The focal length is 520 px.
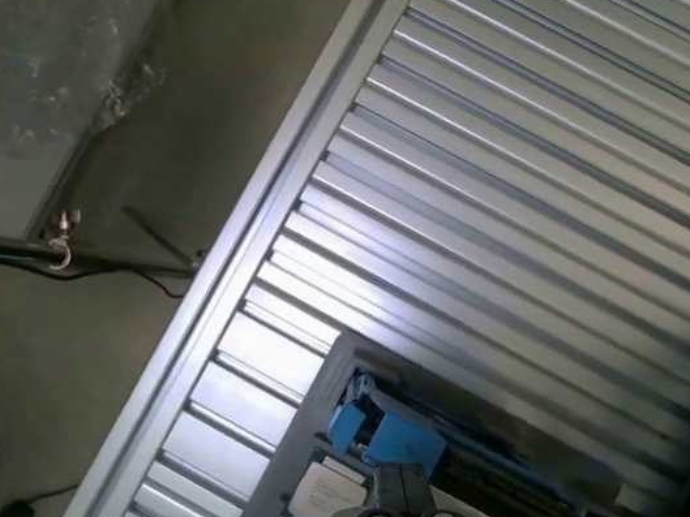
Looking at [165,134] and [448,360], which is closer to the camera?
[448,360]

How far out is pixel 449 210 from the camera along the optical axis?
1.176 ft

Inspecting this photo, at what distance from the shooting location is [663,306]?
343 mm

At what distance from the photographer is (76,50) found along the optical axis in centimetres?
107.2

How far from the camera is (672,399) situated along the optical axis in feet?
1.10

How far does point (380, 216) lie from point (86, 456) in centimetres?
113.6

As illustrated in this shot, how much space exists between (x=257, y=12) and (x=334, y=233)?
1100mm

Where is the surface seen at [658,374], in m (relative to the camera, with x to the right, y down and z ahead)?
(0.214, 0.079, 0.339)

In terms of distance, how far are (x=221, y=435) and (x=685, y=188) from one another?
0.37 m

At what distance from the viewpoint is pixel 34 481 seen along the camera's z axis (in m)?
1.18

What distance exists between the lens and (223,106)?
1249 mm

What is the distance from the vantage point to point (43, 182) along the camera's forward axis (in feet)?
3.64

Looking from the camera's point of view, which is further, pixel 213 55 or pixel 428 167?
pixel 213 55

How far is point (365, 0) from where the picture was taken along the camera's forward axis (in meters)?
0.38

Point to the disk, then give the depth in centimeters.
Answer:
(329,491), 32.1 centimeters

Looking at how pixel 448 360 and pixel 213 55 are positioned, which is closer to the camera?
pixel 448 360

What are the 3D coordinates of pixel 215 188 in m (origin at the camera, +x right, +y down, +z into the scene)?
(-0.303, -0.165, 1.226)

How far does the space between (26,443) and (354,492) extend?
46.34 inches
